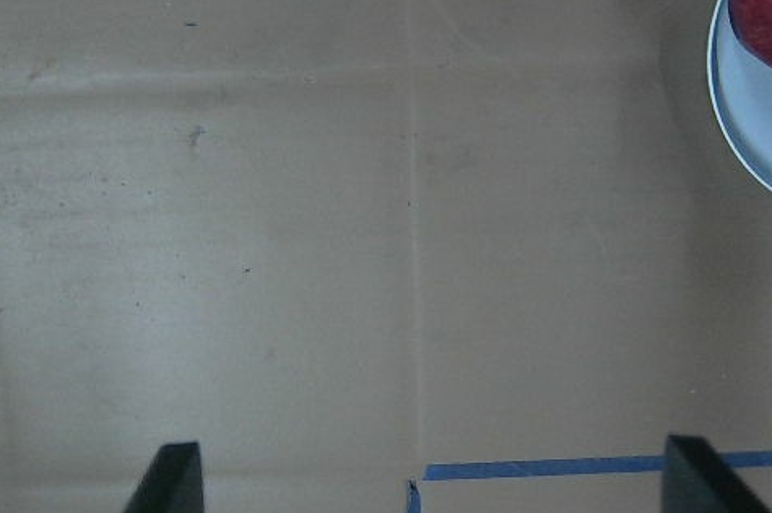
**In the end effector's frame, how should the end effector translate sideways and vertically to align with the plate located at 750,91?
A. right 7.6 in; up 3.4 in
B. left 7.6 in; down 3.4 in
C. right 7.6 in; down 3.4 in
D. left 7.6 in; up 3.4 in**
A.

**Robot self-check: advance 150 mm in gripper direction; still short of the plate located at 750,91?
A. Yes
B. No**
A.

